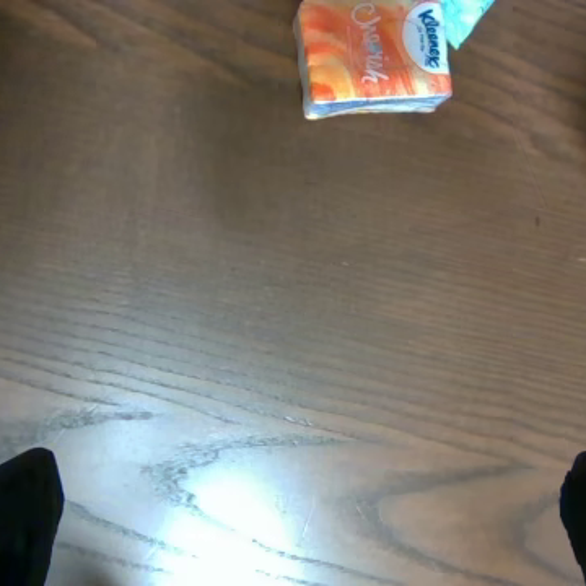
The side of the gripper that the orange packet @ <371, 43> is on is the right.
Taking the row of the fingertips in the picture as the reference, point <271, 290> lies above it.
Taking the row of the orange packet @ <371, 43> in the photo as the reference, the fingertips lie below it.
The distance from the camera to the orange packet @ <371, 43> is 24.9 cm.
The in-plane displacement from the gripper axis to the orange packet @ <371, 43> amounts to 3.1 cm to the right and 6.9 cm up.
